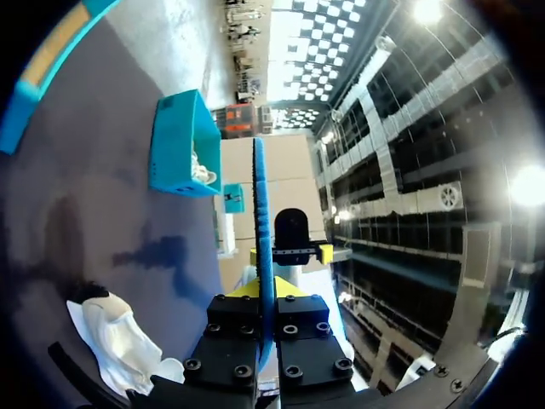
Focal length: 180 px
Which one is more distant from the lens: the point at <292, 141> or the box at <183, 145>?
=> point at <292, 141>
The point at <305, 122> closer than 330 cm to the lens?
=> no
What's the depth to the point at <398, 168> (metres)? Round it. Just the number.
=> 3.90
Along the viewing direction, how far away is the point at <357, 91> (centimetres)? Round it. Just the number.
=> 468
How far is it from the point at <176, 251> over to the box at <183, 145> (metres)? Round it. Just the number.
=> 0.36
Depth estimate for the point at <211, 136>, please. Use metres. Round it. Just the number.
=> 0.78
